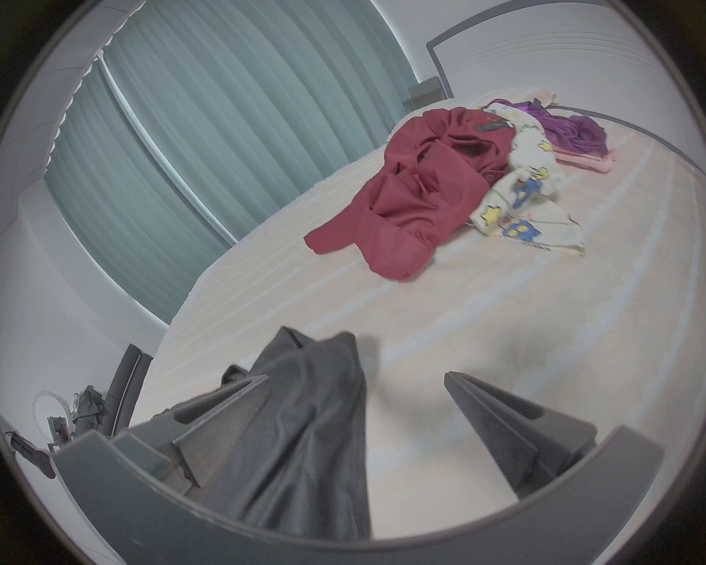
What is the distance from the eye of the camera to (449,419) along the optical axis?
103 millimetres

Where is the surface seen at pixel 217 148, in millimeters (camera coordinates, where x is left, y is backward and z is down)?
(902, -945, -901)

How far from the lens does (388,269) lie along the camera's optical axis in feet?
0.638

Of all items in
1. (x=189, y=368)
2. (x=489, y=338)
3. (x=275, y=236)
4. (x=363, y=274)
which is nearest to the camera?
(x=489, y=338)

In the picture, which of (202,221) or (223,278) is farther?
(202,221)

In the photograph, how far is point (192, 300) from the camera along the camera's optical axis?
0.790 meters

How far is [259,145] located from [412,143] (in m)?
1.199

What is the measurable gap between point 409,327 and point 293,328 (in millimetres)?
156

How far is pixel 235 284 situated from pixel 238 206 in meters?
1.028

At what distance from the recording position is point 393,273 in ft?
0.634

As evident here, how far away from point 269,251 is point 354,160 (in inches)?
40.81

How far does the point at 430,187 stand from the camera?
23.4 centimetres

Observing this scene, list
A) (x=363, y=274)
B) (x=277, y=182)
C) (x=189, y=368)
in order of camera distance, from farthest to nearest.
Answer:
1. (x=277, y=182)
2. (x=189, y=368)
3. (x=363, y=274)

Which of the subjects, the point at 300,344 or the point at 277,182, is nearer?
the point at 300,344

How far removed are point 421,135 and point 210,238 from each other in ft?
5.387

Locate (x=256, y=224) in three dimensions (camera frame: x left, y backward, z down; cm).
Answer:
(74.1, -134.0, -45.0)

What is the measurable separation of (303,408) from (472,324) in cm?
15.8

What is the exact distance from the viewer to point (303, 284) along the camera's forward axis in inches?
12.19

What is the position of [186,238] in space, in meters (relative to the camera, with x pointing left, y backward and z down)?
(1.369, -1.249, -0.369)

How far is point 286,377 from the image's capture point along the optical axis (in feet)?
0.547

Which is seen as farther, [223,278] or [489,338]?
[223,278]

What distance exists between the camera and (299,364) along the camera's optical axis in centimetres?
17.0

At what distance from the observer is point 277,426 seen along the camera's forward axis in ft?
0.467
